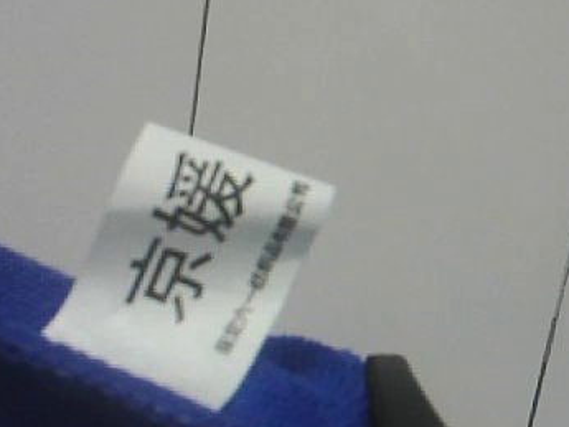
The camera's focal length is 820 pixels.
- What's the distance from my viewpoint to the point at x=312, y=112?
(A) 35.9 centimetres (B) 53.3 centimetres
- (B) 53.3 centimetres
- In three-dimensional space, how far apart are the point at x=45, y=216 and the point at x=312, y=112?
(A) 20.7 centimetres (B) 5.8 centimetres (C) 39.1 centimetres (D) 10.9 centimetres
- (A) 20.7 centimetres
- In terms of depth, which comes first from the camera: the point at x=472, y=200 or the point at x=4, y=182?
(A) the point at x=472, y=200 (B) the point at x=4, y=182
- (A) the point at x=472, y=200
